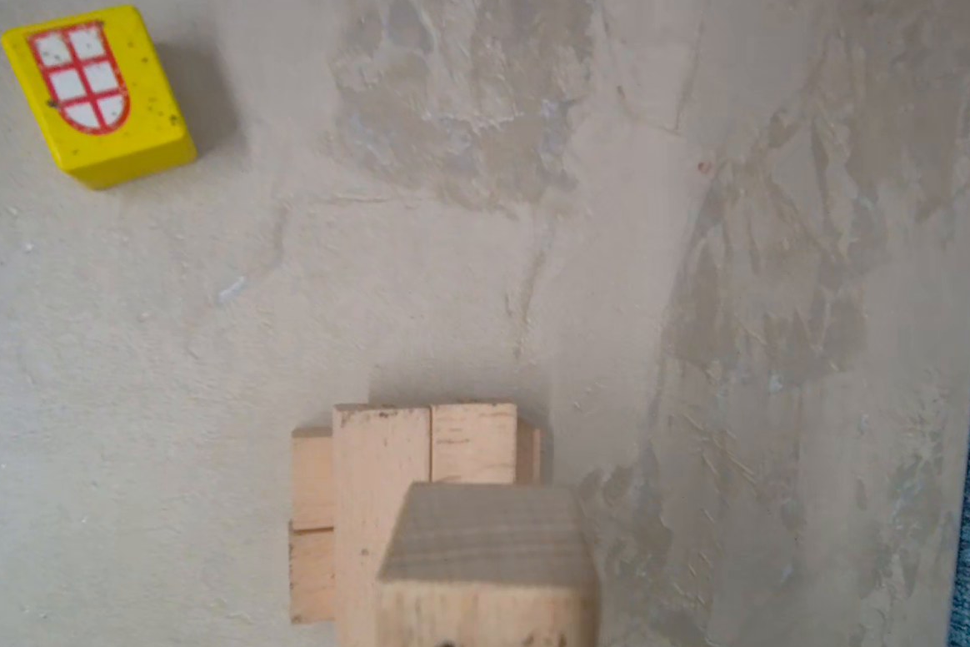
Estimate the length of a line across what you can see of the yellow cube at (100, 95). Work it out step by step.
Real span ≈ 2.9 cm
Edges: (37, 121), (161, 70)
Span in the image = √((161 − 37)² + (121 − 70)²) = 134 px
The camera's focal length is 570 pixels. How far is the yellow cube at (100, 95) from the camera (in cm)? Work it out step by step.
Depth = focal length × real span / span in the image = 570 × 2.9 / 134 = 12.3 cm
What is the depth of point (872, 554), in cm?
25.6
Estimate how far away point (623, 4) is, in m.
0.19
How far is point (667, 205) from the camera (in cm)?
20.4
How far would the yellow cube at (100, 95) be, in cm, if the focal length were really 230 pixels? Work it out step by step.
Depth = focal length × real span / span in the image = 230 × 2.9 / 134 = 5.0 cm
